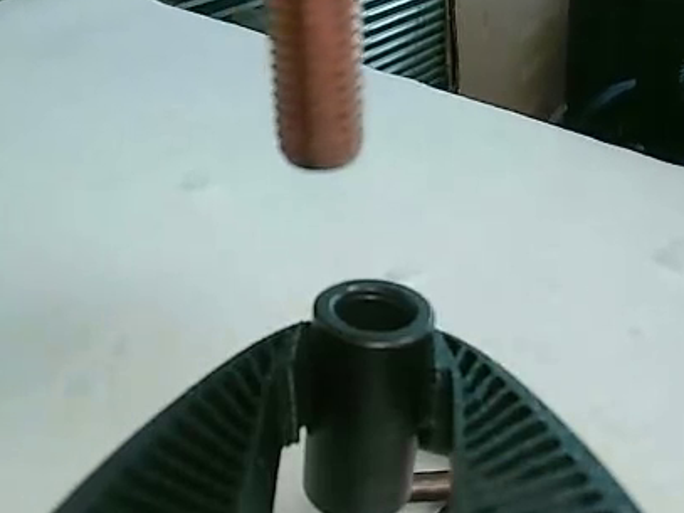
[request] i need the depth for the black sleeve seen at (372, 411)
Measure in meters.
[reply] Its depth is about 0.128 m.
[request] Find which of pixel (657, 241) and pixel (241, 486) lies farther from the camera.
[reply] pixel (657, 241)
[request] Pixel (232, 456) and pixel (649, 236): which is further from the camera?
[reply] Pixel (649, 236) is further away.
[request] Distance of pixel (247, 113) from the lens? Measure in meters.
[reply] Depth: 0.516 m.
[request] Compare the depth of pixel (178, 217) and pixel (367, 352). Which is farther?
[reply] Pixel (178, 217) is more distant.
[request] How far is the black sleeve seen at (372, 411) away from pixel (232, 456)? Measure in meters.
[reply] 0.034 m
